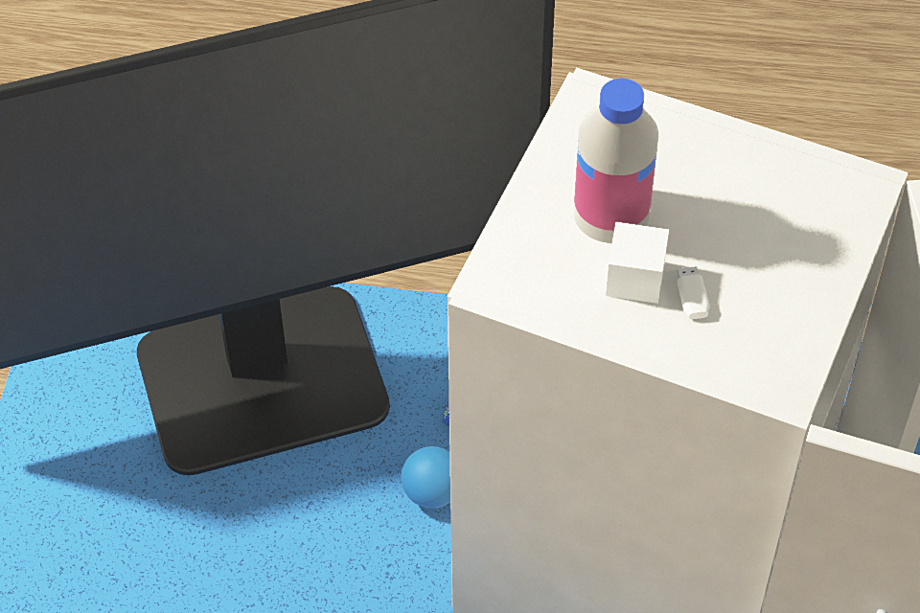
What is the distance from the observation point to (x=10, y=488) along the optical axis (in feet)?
6.18

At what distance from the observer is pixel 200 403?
1.93 meters

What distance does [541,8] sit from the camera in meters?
1.65

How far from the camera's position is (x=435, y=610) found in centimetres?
180.7

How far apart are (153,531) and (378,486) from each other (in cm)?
21.0

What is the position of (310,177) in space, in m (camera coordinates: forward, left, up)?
(1.726, 0.127, 0.110)

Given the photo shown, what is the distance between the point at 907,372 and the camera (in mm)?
1530

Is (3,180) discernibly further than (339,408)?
No

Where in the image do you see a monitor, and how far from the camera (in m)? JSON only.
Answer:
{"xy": [260, 205], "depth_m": 1.734}

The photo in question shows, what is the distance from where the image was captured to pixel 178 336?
197.1 cm

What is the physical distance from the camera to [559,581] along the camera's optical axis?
5.491ft

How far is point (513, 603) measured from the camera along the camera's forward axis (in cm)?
174.0

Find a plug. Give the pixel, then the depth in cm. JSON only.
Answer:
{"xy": [693, 293], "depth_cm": 141.3}

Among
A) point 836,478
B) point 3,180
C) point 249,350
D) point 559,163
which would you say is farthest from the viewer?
point 249,350

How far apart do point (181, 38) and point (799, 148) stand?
69.35 inches

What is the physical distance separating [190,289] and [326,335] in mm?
210

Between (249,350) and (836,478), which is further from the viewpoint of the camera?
(249,350)

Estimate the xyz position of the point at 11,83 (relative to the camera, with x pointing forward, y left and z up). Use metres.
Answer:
(1.539, 0.341, 0.170)

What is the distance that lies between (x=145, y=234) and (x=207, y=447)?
0.871 ft
